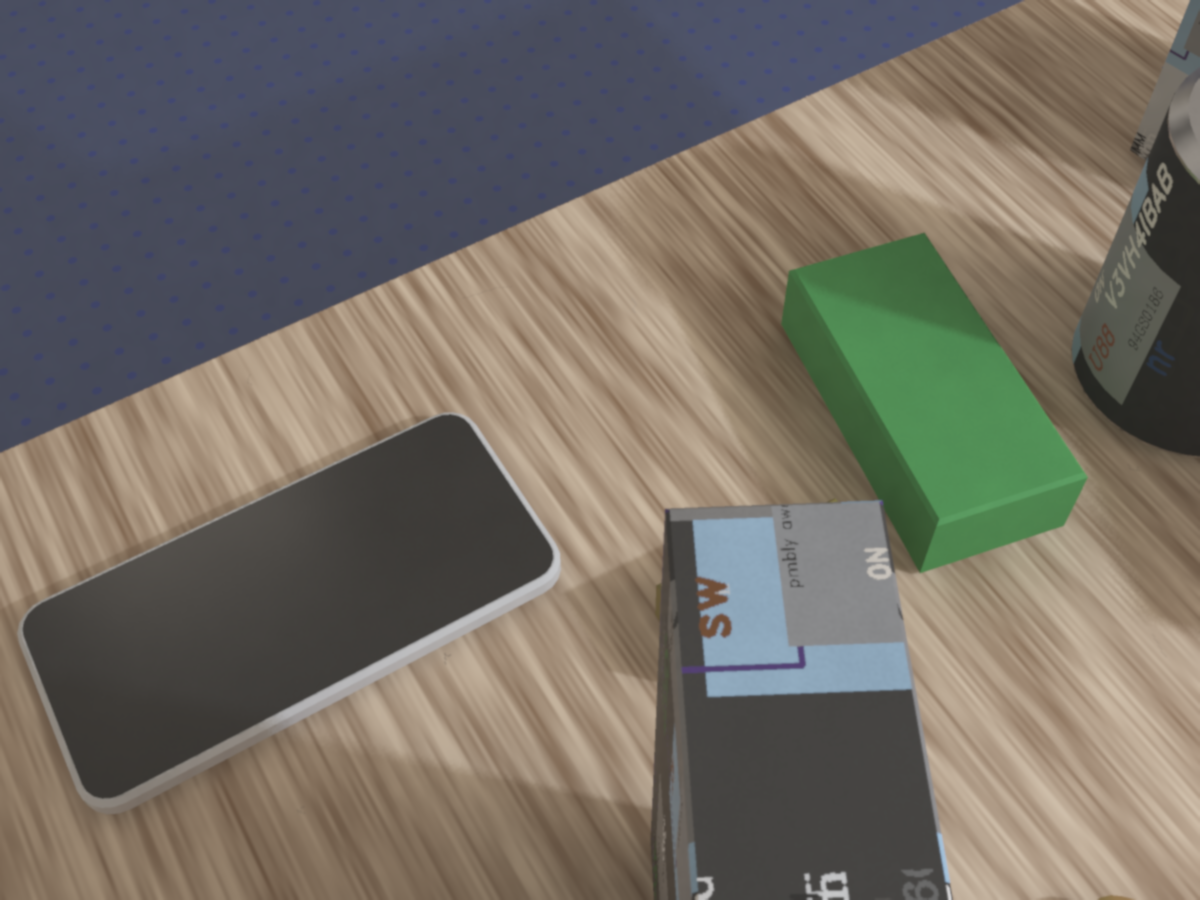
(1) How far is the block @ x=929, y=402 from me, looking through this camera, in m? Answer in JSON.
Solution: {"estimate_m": 0.424}
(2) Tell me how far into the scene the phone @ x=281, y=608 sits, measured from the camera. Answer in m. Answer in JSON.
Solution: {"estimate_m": 0.412}
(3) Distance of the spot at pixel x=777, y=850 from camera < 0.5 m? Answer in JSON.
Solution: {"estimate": true}
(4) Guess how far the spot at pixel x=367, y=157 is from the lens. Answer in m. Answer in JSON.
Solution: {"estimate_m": 1.395}
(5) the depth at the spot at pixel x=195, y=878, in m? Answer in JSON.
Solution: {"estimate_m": 0.375}
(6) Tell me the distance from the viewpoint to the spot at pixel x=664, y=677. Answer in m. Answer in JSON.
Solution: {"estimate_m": 0.261}
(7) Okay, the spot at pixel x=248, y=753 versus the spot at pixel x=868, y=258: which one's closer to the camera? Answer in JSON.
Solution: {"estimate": "spot at pixel x=248, y=753"}
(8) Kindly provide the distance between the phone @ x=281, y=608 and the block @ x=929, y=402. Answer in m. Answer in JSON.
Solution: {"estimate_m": 0.206}
